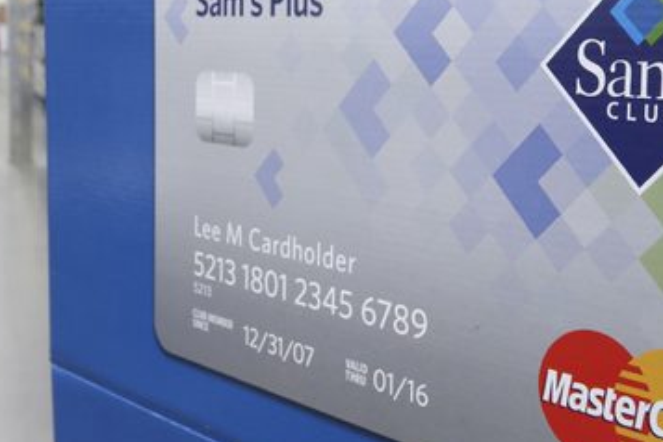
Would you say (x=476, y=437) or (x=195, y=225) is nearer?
(x=476, y=437)

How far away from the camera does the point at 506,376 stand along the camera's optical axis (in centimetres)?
109

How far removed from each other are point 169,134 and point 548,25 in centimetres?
54

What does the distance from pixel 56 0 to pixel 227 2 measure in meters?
0.38

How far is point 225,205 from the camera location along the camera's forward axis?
1341 millimetres

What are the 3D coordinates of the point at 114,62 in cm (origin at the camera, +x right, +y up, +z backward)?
(-26, 19, -148)

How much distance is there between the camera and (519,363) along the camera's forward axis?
107 cm

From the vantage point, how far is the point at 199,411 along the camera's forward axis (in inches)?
56.6

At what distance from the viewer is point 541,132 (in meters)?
1.03

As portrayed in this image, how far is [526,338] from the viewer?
106 cm

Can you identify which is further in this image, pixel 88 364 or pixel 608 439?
pixel 88 364

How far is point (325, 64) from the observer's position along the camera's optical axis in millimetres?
1214

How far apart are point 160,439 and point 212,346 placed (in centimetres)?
19

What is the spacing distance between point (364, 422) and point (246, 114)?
343 mm

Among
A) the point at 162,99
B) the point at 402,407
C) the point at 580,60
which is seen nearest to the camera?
the point at 580,60

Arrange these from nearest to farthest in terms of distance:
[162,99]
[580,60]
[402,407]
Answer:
[580,60] → [402,407] → [162,99]

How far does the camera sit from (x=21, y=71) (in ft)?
40.9

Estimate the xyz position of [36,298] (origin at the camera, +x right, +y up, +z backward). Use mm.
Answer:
(-1647, -430, -6892)

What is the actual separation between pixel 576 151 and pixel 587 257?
0.09 m

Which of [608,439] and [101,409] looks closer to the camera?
[608,439]

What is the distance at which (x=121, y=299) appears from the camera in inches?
59.9

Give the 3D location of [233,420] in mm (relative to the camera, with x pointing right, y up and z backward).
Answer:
(-111, -224, -1393)

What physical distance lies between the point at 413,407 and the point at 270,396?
219mm
